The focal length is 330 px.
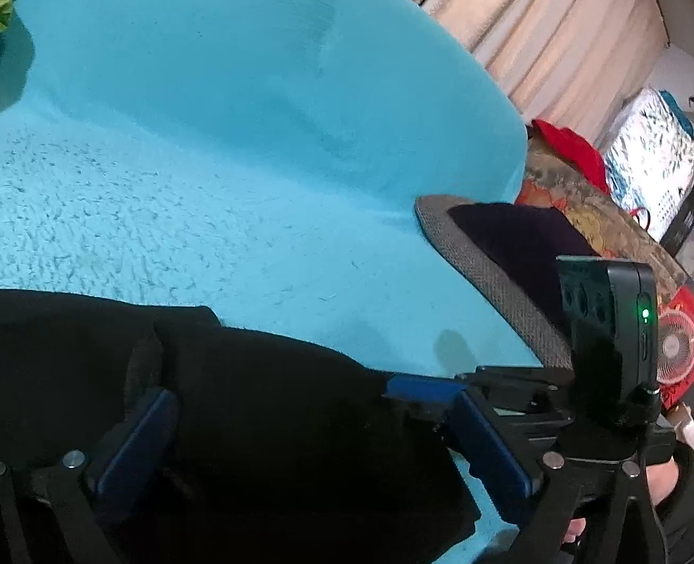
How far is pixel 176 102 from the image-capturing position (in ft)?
1.238

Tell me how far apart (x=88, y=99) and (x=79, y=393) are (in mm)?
446

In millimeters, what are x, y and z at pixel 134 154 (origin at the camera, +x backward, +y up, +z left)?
(-282, 143, 228)

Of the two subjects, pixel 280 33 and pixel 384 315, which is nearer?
pixel 384 315

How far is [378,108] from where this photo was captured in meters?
0.568

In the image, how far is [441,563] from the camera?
135mm

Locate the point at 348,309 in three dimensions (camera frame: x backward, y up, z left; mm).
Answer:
(-290, -25, -2)

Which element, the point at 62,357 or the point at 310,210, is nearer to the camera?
the point at 62,357

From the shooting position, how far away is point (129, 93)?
0.330 metres

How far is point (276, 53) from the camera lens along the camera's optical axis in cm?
41.6

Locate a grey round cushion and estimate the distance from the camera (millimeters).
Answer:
[490,266], 639 millimeters

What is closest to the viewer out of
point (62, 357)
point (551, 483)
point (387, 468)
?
point (551, 483)

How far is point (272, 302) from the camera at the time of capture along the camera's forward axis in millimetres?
237

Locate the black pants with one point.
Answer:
(268, 425)

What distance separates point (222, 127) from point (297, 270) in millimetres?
306

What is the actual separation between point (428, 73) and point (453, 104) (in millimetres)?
105

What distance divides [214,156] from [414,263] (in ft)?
1.120

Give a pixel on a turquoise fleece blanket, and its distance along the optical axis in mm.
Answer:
(226, 161), 404 mm

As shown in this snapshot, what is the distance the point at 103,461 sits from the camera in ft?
0.172

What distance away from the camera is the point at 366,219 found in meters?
0.550
